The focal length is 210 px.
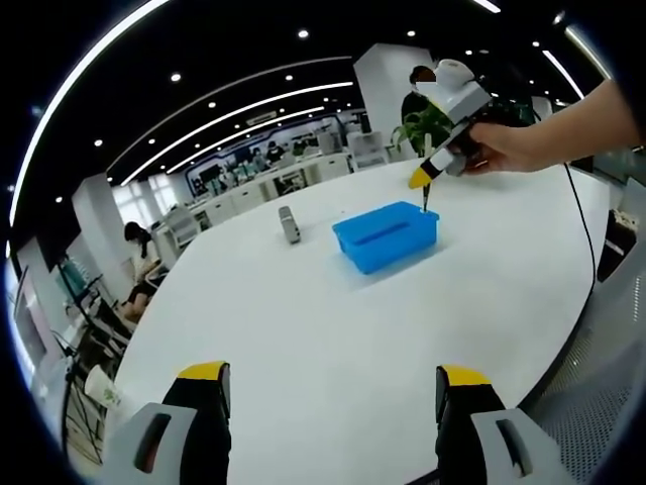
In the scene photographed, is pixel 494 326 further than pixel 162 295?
No

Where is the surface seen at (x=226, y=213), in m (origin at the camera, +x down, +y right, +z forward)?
(-0.640, -1.401, 2.449)

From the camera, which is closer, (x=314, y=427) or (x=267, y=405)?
(x=314, y=427)

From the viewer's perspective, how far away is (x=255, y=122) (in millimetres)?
4146

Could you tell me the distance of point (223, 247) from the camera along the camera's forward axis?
2.151 feet

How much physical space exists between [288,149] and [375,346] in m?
5.403

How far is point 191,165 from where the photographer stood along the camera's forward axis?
171.08 inches

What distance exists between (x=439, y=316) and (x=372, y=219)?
24.7 centimetres

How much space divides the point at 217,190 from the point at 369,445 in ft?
19.427

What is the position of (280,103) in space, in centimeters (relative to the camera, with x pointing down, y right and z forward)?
(-383.0, -131.8, 393.2)

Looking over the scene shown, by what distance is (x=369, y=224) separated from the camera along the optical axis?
0.421 meters

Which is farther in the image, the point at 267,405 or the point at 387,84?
the point at 387,84

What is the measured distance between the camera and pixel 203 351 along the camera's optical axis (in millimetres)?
275

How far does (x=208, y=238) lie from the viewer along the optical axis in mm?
820

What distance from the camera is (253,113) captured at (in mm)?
3929

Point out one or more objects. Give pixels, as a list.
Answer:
- container (387,233)

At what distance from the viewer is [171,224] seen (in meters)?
2.241

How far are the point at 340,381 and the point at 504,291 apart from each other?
0.791 ft
